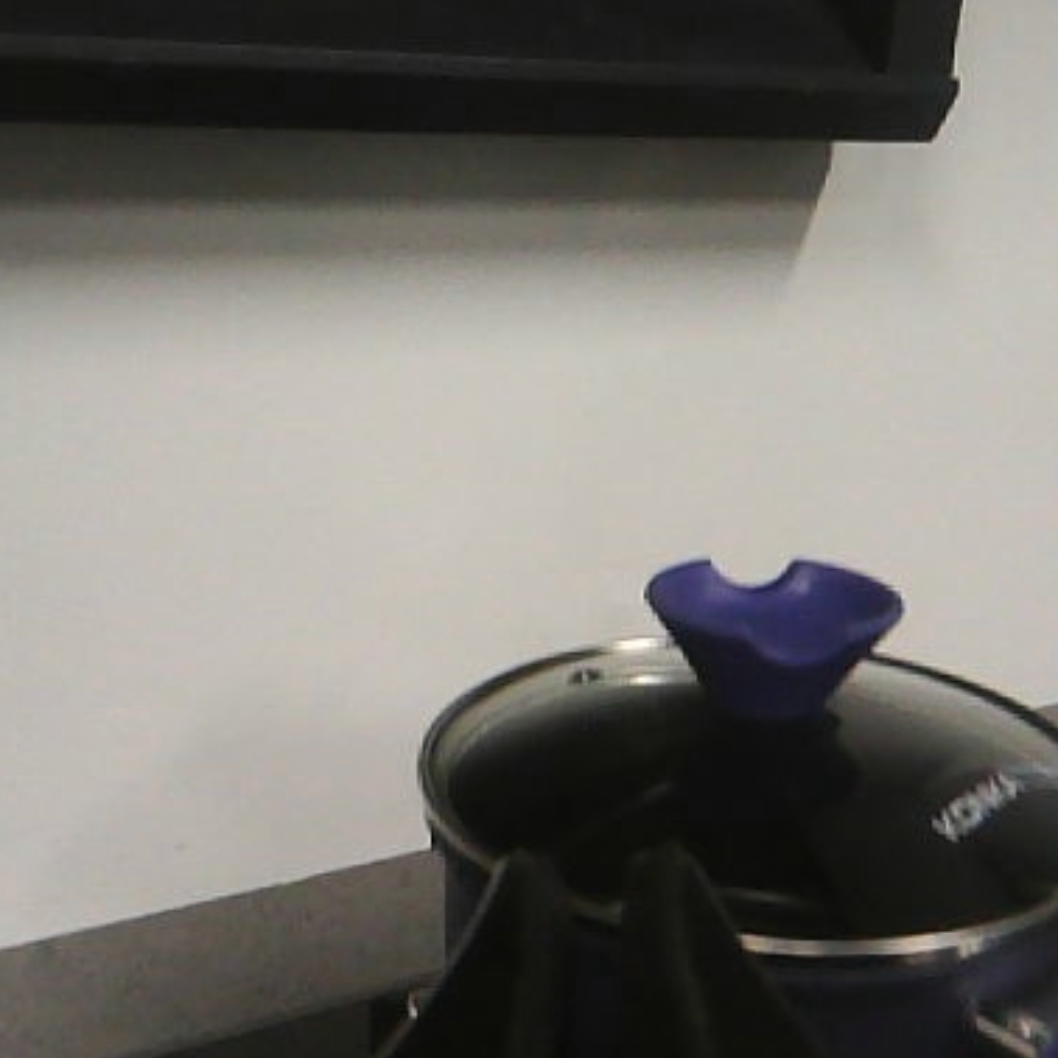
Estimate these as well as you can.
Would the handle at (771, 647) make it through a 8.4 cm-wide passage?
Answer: yes
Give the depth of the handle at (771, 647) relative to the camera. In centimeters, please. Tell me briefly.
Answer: About 32.3 cm.
